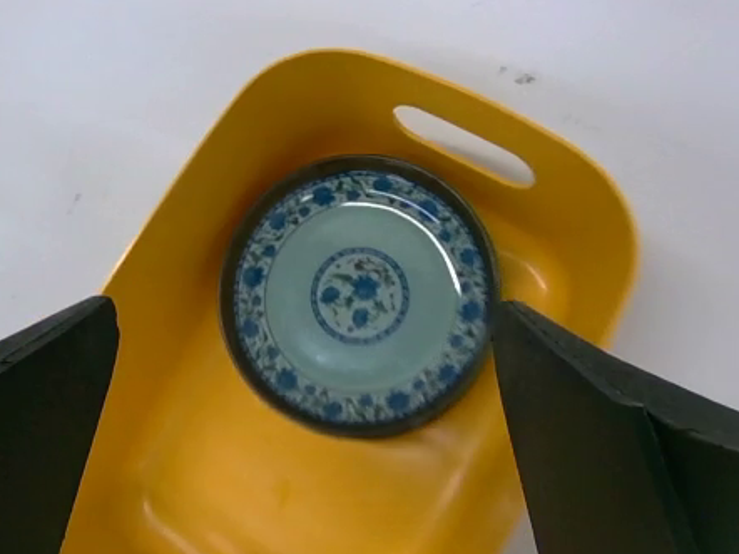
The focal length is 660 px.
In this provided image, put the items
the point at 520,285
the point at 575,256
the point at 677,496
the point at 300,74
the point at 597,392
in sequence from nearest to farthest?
the point at 677,496 < the point at 597,392 < the point at 300,74 < the point at 575,256 < the point at 520,285

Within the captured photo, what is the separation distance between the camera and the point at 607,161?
1.340ft

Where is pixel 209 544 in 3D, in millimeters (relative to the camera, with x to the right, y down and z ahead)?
(-94, 157, 392)

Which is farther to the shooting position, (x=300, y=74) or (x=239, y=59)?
(x=239, y=59)

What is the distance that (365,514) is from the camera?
1.259 ft

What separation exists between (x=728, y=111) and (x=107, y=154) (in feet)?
1.342

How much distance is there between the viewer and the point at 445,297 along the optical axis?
35.3cm

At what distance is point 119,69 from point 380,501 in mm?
350

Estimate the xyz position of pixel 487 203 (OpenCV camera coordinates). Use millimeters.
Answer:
(68, -43, 387)

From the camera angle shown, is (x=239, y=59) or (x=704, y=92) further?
(x=239, y=59)

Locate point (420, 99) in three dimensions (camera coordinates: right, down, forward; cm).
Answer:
(2.5, -8.9, 32.7)

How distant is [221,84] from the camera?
1.487 ft

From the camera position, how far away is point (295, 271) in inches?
14.45

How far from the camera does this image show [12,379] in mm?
100

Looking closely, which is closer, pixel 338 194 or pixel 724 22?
pixel 338 194

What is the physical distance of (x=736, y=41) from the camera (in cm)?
41.2

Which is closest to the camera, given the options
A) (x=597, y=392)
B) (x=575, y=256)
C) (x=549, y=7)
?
(x=597, y=392)

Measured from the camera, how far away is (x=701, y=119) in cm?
40.5

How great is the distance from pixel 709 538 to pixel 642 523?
0.014 metres

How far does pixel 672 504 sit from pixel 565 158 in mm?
245

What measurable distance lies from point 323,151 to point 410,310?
0.111 m

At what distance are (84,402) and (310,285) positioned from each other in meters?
0.238

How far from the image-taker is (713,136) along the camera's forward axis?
1.321 ft
